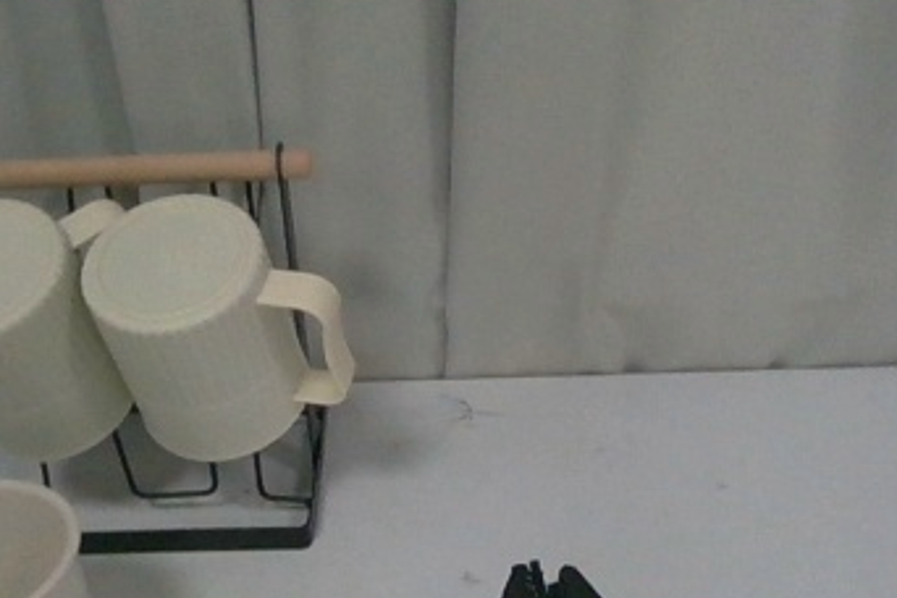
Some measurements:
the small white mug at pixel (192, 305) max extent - 11.7 centimetres
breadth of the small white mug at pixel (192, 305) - 8.0 centimetres
